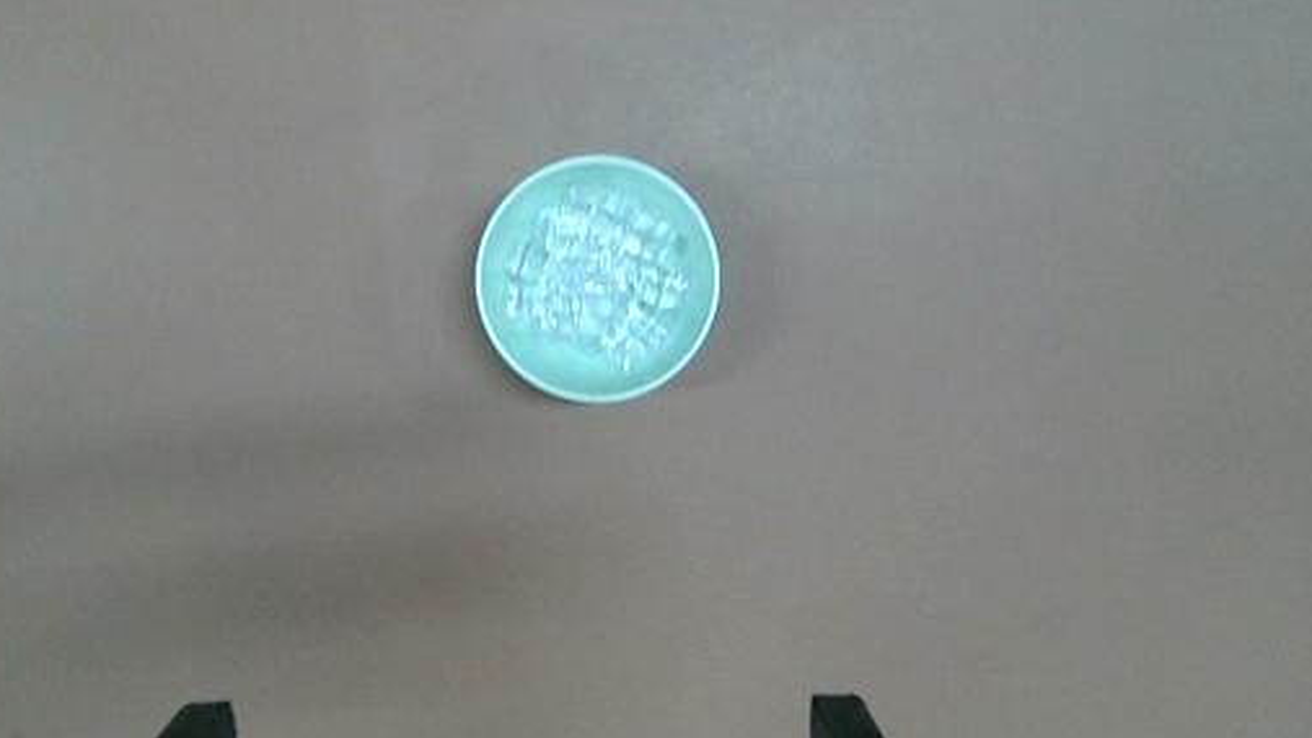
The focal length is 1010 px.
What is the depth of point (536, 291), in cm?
58.0
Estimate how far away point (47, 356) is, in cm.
59.9
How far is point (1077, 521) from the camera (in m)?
0.63
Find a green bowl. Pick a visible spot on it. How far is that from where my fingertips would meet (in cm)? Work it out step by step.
Where the fingertips would meet: pixel (524, 718), depth ≈ 16.4 cm
Green bowl: pixel (542, 356), depth ≈ 58.0 cm
Forward = object depth − fingertip depth = 58.0 − 16.4 = 41.6 cm
Right of the fingertips ≈ -1.7 cm
Down from the fingertips ≈ -5.8 cm
Straight-line distance = √(forward² + right² + down²) = √(41.6² + (-1.7)² + (-5.8)²) = 42.0 cm
